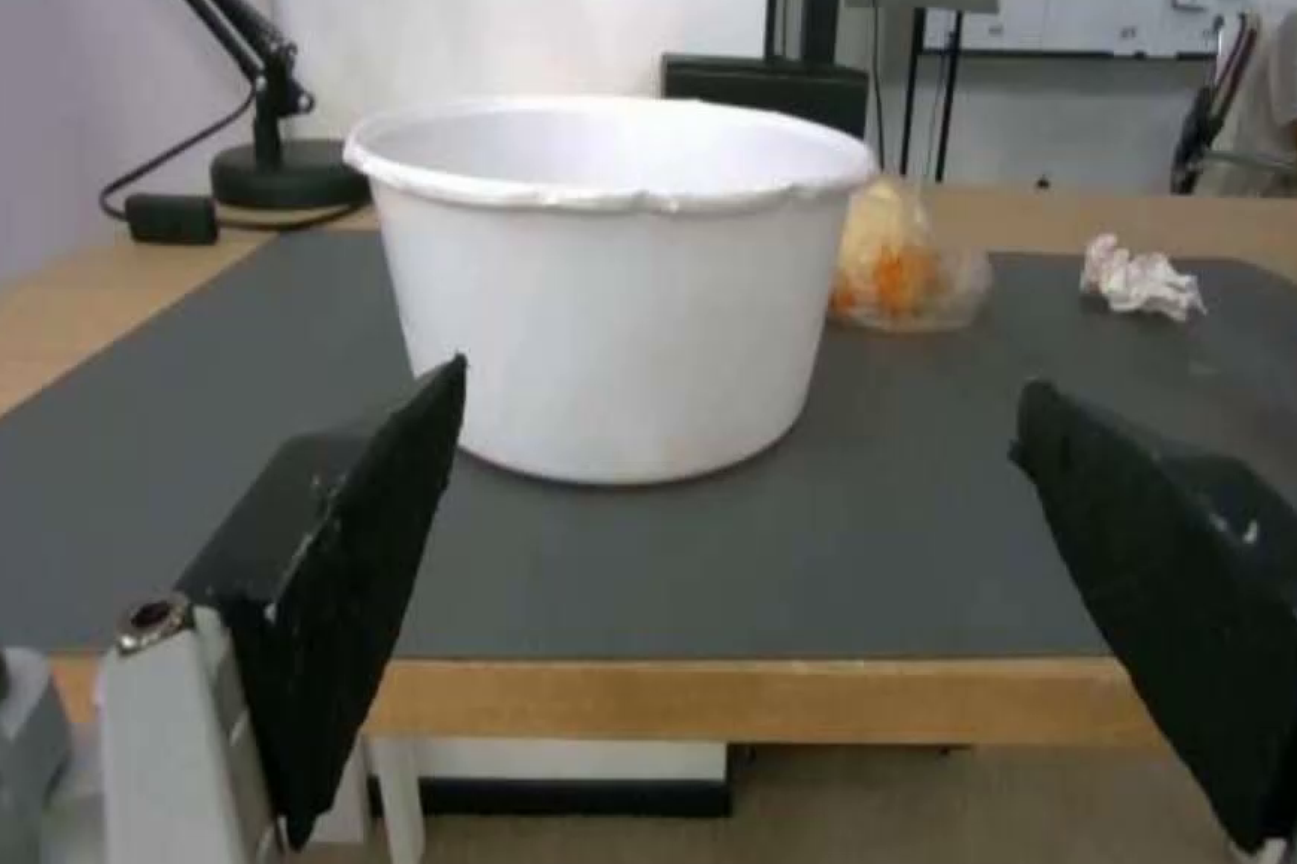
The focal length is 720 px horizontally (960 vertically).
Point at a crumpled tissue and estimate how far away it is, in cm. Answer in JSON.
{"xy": [1144, 282], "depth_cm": 46.8}
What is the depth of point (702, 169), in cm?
42.0
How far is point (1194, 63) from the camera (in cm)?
282.4
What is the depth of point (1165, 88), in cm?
286.3
